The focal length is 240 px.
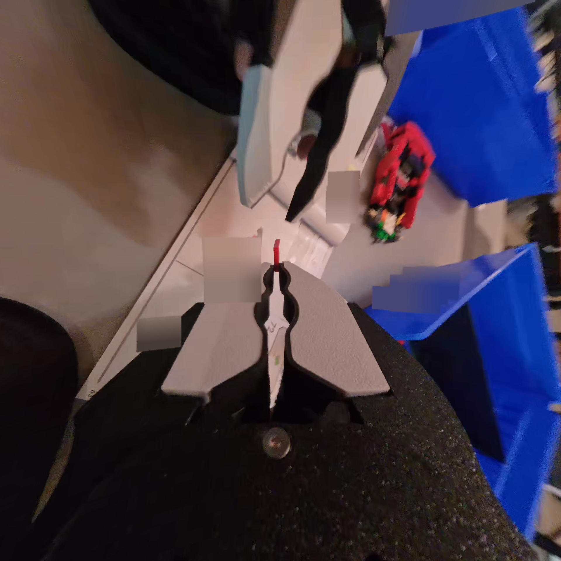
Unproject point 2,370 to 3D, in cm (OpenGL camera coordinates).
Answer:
(-12.3, -4.0, -10.4)

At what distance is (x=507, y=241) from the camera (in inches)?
110.02

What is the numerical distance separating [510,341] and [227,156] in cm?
42.4

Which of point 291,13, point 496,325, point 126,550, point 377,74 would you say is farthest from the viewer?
point 496,325

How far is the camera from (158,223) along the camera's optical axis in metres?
0.158

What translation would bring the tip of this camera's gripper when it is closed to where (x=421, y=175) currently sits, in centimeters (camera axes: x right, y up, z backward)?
(18.2, 12.5, -15.8)

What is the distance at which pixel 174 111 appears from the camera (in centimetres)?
16.9

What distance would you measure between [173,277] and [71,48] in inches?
5.72

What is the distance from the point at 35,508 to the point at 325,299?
0.555ft

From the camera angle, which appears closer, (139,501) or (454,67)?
(139,501)

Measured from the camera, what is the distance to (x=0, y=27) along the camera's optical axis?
124 mm

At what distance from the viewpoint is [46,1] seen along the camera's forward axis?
13.4 cm

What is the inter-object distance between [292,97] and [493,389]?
453mm

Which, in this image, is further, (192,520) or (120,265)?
(120,265)

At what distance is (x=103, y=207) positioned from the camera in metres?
0.142

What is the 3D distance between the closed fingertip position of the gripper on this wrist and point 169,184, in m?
0.096

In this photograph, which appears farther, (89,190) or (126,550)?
(89,190)

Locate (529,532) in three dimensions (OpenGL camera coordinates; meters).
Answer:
(0.210, -0.213, -0.199)

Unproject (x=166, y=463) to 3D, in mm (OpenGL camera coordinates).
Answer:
(-23, -36, -47)

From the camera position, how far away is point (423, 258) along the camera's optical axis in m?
0.344

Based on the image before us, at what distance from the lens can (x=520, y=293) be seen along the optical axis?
0.302 metres

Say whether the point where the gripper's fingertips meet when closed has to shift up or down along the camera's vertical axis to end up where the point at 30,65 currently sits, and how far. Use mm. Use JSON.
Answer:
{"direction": "up", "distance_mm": 108}

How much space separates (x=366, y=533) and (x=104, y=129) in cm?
21.1

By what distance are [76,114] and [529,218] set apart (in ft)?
11.306

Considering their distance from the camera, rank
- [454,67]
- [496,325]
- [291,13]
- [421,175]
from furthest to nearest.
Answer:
[496,325]
[421,175]
[454,67]
[291,13]

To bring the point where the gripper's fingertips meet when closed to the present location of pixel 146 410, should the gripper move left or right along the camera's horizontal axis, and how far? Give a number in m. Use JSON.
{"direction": "left", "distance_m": 0.032}

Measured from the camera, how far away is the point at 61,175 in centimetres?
13.3
